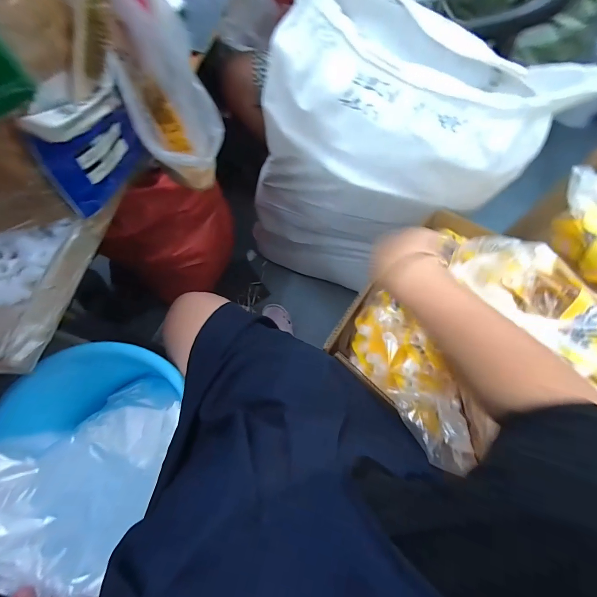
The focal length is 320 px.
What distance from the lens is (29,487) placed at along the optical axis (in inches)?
21.14

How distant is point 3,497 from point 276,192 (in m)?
0.783

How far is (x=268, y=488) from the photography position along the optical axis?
31.7 centimetres

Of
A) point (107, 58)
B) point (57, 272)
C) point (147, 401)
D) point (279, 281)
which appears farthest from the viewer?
point (279, 281)

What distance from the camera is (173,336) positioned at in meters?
0.601

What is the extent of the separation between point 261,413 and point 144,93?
48.7cm

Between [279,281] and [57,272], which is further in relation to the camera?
[279,281]

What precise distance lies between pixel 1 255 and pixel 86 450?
1.510 feet

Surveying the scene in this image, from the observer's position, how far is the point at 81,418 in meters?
0.696

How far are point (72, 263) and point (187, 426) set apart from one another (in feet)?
0.931

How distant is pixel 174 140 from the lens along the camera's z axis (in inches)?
18.73

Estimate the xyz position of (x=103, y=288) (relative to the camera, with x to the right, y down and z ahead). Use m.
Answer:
(-0.675, -0.033, 1.114)

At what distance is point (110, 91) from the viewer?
1.212 ft

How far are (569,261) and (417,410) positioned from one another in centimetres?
41.0

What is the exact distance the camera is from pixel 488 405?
0.322 m

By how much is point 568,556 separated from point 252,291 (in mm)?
1033

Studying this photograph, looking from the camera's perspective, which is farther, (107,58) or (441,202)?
(441,202)

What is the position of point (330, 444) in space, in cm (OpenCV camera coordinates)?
(3.6, 16.6, 36.5)

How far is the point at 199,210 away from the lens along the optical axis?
35.91 inches

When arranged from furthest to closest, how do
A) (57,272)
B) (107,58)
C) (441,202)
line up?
(441,202) → (57,272) → (107,58)

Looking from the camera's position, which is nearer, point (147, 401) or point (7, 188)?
point (7, 188)

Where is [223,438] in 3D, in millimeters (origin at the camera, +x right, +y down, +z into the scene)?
(-96, 180, 413)

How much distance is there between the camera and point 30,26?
290 mm
